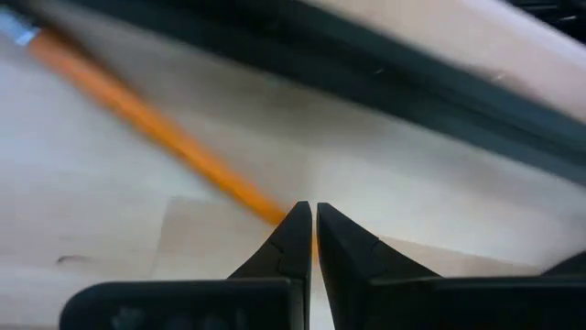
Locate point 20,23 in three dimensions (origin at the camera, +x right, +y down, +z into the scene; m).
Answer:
(-0.070, -0.036, 0.076)

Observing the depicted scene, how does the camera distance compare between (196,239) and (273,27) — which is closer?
(273,27)

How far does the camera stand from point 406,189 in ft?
0.403

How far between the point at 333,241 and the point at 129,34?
80 mm

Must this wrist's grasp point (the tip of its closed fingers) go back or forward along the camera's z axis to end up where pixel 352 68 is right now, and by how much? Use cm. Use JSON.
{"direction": "back", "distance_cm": 2.6}

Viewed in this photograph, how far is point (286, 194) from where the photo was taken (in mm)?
115

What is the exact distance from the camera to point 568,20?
10.7cm

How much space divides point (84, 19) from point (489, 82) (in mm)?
118

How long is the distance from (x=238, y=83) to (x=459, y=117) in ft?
0.233

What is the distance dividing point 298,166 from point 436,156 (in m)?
0.056

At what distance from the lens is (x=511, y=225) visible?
0.143 m

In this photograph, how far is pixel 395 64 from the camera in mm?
83

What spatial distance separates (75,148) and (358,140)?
9.5 cm

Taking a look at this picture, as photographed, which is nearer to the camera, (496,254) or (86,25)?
(86,25)

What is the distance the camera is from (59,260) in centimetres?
11.1

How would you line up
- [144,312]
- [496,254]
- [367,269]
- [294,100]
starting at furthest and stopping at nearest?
[496,254] > [294,100] > [367,269] > [144,312]

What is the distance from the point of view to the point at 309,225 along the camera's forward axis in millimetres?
85

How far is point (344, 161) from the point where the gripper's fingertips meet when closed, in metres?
0.021

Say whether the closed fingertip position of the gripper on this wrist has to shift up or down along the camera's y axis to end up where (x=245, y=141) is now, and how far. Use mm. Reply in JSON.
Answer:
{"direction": "up", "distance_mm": 26}

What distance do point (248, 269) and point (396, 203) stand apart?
0.274 ft

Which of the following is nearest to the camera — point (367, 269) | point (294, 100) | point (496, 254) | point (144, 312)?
point (144, 312)

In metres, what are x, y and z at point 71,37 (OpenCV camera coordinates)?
(-0.060, -0.034, 0.080)

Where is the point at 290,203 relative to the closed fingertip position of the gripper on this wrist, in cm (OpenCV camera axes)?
(-1.1, -0.3, 0.8)

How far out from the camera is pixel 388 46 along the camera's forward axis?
8.3 centimetres

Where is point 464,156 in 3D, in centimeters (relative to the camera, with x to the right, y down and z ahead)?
(7.0, -0.3, 12.0)

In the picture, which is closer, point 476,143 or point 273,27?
point 273,27

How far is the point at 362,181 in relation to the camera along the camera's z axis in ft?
0.386
